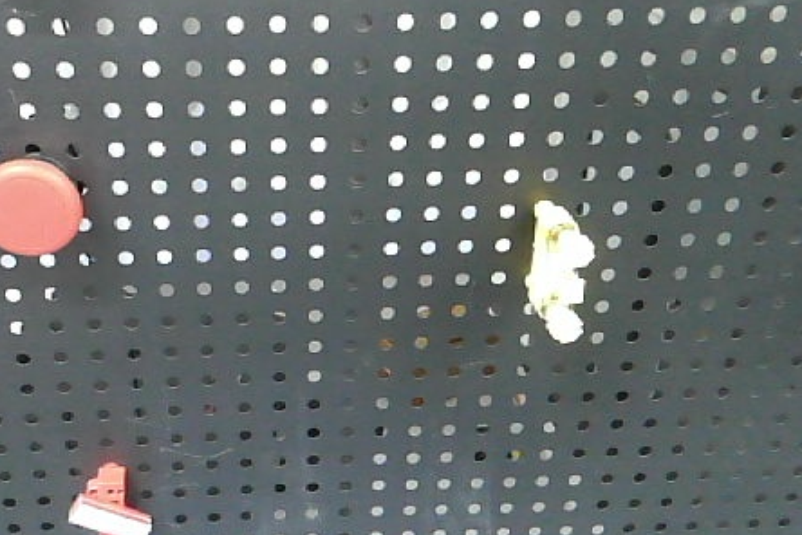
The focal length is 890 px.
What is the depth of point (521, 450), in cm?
42.2
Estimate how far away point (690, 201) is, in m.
0.372
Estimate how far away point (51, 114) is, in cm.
33.7
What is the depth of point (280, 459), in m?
0.417
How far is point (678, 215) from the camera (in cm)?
37.5
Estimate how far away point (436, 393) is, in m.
0.405
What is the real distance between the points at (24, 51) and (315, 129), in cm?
11.2
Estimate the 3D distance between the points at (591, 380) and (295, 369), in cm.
13.8
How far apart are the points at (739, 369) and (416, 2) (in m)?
0.231
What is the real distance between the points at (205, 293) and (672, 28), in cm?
21.3
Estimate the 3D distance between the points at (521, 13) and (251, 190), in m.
0.123
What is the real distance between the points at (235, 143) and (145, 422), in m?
0.139
